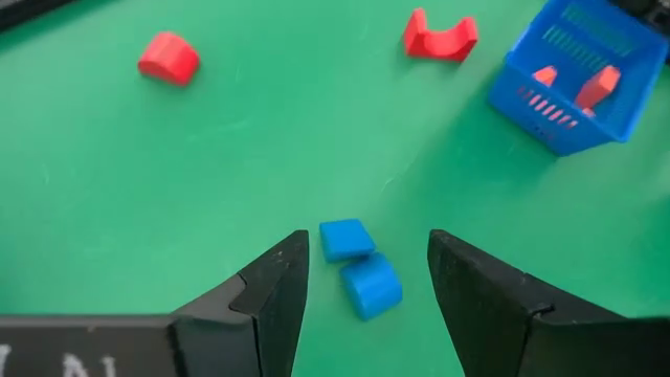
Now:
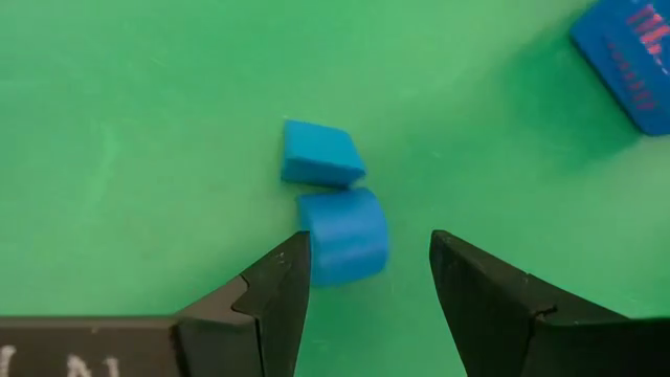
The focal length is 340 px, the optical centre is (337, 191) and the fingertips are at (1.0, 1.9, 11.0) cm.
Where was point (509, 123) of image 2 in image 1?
[459, 177]
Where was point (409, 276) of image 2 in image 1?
[418, 304]
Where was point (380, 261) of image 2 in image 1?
[396, 300]
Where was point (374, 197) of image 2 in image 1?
[385, 257]
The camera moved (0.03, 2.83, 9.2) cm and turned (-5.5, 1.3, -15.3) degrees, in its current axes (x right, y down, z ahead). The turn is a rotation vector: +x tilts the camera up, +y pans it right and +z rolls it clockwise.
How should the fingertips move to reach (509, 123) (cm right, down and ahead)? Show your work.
Same point in image 1: (459, 177)
Lens distortion: small
Corrected for the turn = (459, 177) rotated by (5.5, -1.3, 15.3) degrees = (455, 176)
Parallax in x = 455 - 509 = -54 px
Pixels from centre = 455 - 337 = 118 px
Depth = (focal length * move right - pixels from centre * move ahead) / parallax = (340 * 0.03 - 118 * 9.2) / (-54) = (10.2 - 1085.6) / (-54) = -1075.4 / (-54) = 19.9 cm
Right of the camera = (x - centre x) * depth / focal length = (509 - 337) * 19.9 / 340 = 10.1 cm
Down from the camera = (y - centre y) * depth / focal length = (123 - 191) * 19.9 / 340 = -4.0 cm
Offset = (right, down, depth) - fingertips = (10.1, -4.0, 19.9) - (1.0, 1.9, 11.0) = (9.1, -5.9, 8.9) cm
Between the fingers? no
